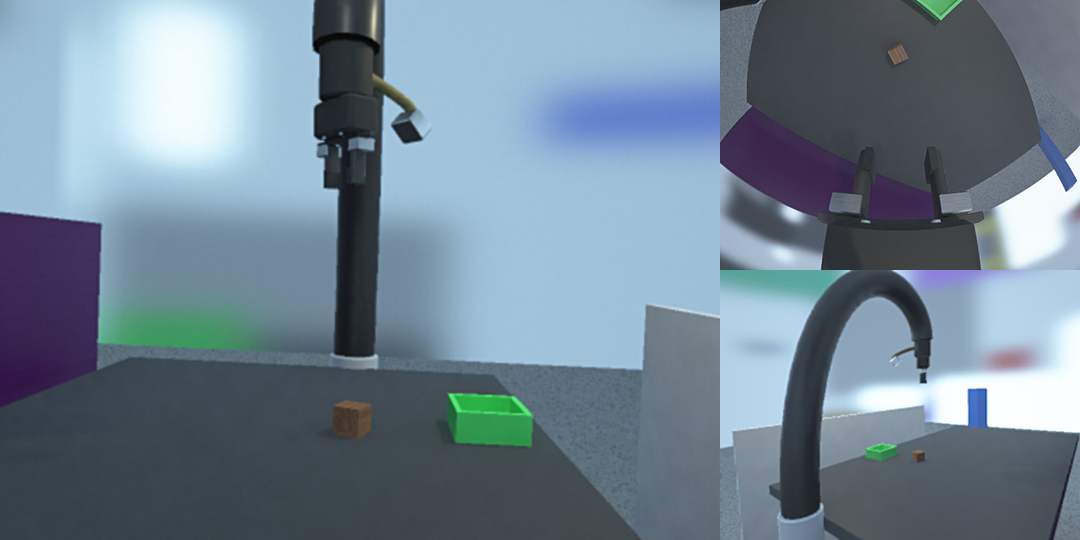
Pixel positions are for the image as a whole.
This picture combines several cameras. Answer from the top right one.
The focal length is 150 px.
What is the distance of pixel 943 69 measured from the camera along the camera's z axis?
0.337m

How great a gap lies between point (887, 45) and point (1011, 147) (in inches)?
25.97

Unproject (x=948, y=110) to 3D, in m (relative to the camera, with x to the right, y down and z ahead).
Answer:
(0.144, -0.073, 0.421)

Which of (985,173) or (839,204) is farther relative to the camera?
(985,173)

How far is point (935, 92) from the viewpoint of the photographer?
383 mm

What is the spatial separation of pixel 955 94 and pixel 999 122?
23.1 cm

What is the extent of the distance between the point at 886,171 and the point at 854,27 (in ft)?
1.787

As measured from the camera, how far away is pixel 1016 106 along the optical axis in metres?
0.402

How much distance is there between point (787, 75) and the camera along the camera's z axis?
12.51 inches

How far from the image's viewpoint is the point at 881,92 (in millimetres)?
381

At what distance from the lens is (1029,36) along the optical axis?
0.390m

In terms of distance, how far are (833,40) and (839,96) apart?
6.25 inches

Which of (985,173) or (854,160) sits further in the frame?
(985,173)

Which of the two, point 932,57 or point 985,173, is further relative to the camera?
point 985,173

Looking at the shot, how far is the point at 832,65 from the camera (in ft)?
1.048

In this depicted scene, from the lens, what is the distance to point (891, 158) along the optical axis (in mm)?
566

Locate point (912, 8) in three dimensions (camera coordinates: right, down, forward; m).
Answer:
(0.028, -0.276, 0.235)
